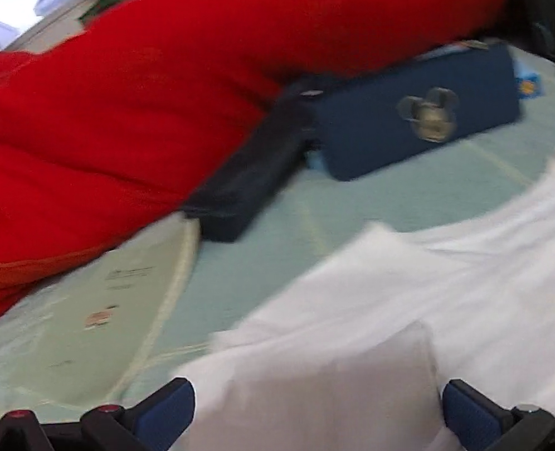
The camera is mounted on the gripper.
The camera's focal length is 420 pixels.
Estimate the real-world distance between the thin paper booklet @ x=117, y=312 and the short sleeve @ x=324, y=412. Roughly is fine. Reply in plain English.
~235 mm
Is it the thin paper booklet @ x=117, y=312 or the short sleeve @ x=324, y=412 that's closer to the camera? Reply in plain English.
The nearer one is the short sleeve.
What depth would a depth sensor at the camera report for the spot at pixel x=550, y=364? Roughly is fine. Reply in plain English.
Depth: 146 mm.
From this vantage point, how far off is the spot at pixel x=66, y=14? Roughly is fine. Reply in plain English.
1803 mm from the camera.
